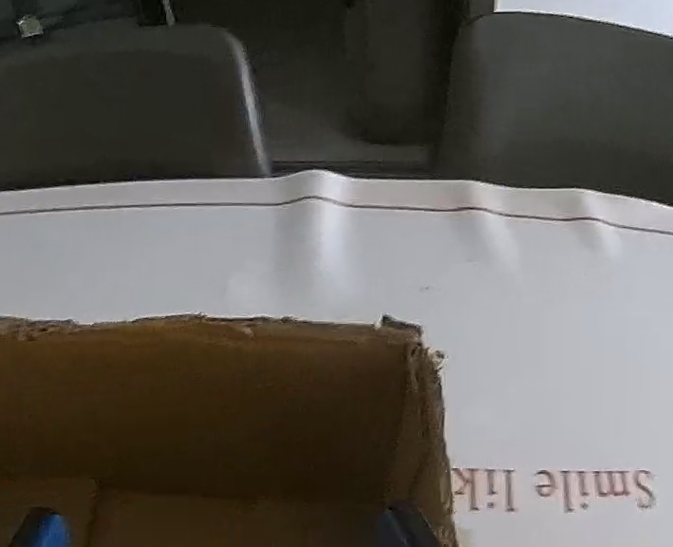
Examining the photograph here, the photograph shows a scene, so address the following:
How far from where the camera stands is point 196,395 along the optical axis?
210 mm

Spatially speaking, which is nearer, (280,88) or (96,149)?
(96,149)

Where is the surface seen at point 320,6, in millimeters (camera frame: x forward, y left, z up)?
(2388, 24, 1174)

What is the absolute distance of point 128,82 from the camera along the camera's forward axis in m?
0.449

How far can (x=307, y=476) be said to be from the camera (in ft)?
0.845

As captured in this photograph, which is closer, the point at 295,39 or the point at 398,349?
the point at 398,349

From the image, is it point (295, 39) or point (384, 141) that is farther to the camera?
point (295, 39)

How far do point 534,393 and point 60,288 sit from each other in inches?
13.39

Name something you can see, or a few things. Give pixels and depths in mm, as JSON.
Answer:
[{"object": "open cardboard box", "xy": [173, 393], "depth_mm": 209}, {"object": "white sheet", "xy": [591, 327], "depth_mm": 373}]

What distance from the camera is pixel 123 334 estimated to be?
0.611 ft

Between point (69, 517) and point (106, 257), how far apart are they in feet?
0.702

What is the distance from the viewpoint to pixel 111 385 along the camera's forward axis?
0.207 metres

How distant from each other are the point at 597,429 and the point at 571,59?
1.048 ft

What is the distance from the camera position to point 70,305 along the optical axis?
1.287 ft

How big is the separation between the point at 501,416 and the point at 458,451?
0.036 m

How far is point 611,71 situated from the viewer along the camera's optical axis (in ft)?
1.539

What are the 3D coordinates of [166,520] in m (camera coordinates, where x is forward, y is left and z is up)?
(0.275, 0.086, -0.128)

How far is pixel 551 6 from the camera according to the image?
43.66 inches
